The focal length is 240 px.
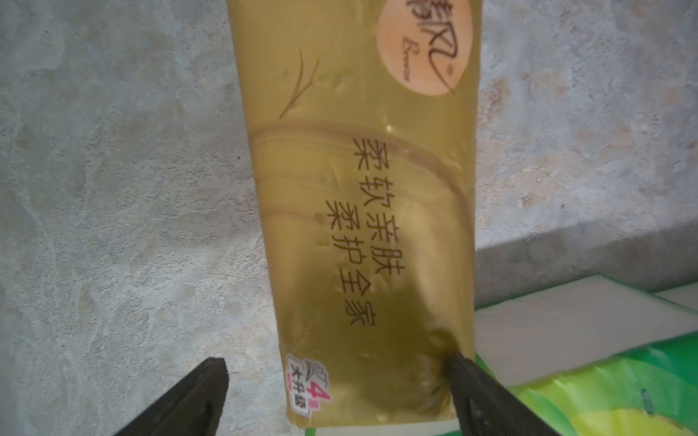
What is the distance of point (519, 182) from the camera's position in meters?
0.146

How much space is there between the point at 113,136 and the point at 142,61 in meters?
0.047

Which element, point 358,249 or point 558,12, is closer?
point 358,249

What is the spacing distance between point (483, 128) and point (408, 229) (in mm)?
104

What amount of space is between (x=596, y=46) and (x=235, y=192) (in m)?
0.218

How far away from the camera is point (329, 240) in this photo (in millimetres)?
81

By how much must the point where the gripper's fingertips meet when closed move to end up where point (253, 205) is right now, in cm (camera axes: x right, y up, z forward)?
(-5.6, 6.4, 6.2)

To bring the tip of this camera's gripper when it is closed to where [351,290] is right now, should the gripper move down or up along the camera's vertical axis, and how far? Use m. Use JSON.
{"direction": "up", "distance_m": 0.031}

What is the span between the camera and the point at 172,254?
16.5 centimetres

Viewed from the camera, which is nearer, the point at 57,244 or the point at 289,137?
the point at 289,137

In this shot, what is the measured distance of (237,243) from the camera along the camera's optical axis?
0.531 feet

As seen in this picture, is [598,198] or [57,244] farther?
[57,244]

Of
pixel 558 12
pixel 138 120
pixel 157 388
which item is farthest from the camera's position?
pixel 157 388

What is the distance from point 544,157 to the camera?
0.468 feet

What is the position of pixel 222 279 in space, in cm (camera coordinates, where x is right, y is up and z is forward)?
(-8.0, -3.3, 16.7)

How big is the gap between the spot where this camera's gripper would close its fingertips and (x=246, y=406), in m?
0.135

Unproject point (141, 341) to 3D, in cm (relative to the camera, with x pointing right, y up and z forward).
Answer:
(-14.5, -7.8, 17.8)

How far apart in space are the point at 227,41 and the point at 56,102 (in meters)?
0.115

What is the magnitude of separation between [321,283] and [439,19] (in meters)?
0.084

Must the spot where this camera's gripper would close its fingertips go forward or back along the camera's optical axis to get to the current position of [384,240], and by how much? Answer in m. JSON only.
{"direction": "back", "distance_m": 0.017}

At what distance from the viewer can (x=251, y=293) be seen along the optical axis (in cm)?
16.7

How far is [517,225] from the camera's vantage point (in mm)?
150

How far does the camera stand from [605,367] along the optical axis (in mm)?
100

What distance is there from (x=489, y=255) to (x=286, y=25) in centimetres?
15.6

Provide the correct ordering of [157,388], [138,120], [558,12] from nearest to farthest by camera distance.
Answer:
[558,12], [138,120], [157,388]

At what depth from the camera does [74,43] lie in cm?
14.5

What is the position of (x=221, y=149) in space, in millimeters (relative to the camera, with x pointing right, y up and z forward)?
(-74, 46, 152)
